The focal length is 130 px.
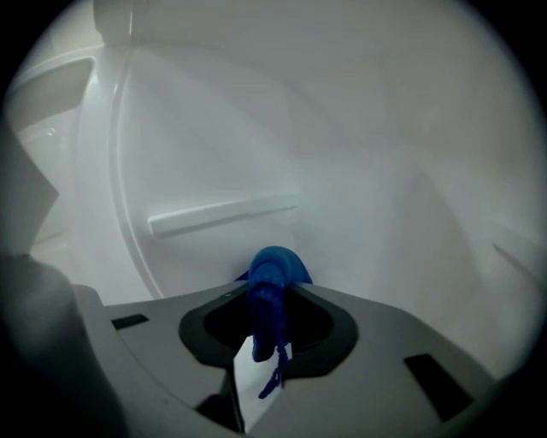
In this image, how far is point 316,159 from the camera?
0.115 meters

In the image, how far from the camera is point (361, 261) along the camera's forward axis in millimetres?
106

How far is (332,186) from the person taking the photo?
0.112m

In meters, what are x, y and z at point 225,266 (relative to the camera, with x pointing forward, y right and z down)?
(0.102, -0.041, 0.042)

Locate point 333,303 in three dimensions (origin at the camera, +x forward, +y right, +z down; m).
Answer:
(0.061, 0.034, 0.049)

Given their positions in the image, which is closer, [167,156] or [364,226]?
[167,156]

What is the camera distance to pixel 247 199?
4.08 inches

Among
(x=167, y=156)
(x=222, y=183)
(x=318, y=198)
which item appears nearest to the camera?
(x=167, y=156)

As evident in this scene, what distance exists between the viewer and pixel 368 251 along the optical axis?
9.9 cm

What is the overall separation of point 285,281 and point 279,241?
51mm

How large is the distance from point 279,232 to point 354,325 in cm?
10.2

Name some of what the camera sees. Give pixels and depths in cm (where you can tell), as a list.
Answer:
- shelf ledge (222,215): 9.2 cm
- white inner wall (359,171): 9.2 cm
- bunched blue cloth (273,273)

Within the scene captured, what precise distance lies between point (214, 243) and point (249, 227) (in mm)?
32

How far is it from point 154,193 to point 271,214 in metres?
0.094

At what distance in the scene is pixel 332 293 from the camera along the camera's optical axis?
7.2cm

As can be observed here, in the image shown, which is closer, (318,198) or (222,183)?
(222,183)

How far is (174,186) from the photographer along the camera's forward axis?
0.070 m

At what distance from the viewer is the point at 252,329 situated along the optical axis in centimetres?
8.4
